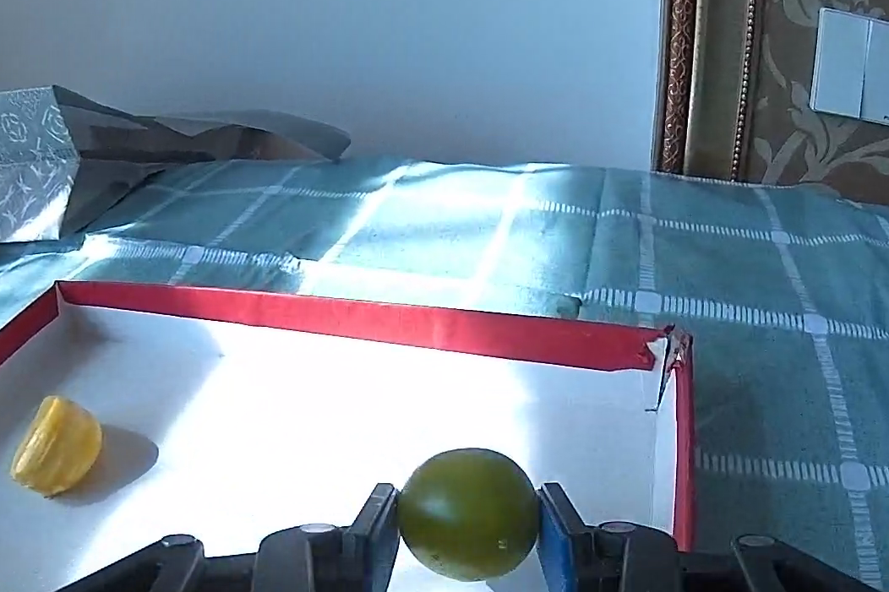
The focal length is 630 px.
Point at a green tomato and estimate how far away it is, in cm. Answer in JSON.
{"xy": [465, 507], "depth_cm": 12.7}
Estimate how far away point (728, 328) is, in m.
0.292
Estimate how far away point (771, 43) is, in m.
0.423
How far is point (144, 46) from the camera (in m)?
0.617
